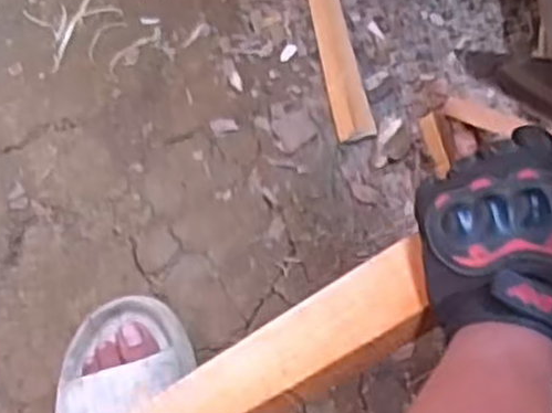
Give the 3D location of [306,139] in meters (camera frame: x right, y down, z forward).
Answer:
(0.029, -0.063, 0.794)

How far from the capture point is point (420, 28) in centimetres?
82.1

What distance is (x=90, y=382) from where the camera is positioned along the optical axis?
68.6cm

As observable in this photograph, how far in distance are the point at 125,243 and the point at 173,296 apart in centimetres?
6.7

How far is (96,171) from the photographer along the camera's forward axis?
0.805 meters

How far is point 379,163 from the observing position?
0.780 metres

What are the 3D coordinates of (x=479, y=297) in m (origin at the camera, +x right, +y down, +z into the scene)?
(0.111, 0.050, 0.458)

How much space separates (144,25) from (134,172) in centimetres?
15.2

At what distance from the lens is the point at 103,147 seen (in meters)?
0.813

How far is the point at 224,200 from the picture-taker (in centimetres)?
78.5

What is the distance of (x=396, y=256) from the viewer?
1.730ft

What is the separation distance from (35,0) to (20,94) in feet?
0.331

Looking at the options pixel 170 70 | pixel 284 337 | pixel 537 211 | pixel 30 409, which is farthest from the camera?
pixel 170 70

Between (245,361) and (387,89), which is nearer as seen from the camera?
(245,361)

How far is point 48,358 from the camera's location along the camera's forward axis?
76.0 cm

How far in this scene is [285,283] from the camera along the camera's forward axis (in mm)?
762

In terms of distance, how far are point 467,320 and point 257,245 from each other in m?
0.329

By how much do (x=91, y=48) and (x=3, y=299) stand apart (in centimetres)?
25.9

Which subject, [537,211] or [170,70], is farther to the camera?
[170,70]

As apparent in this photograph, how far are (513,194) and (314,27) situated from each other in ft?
1.279

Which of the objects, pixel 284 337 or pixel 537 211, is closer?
pixel 537 211

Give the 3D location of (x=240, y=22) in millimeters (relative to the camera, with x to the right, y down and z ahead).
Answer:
(-35, -180, 835)

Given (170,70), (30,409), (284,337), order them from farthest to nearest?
(170,70) > (30,409) > (284,337)
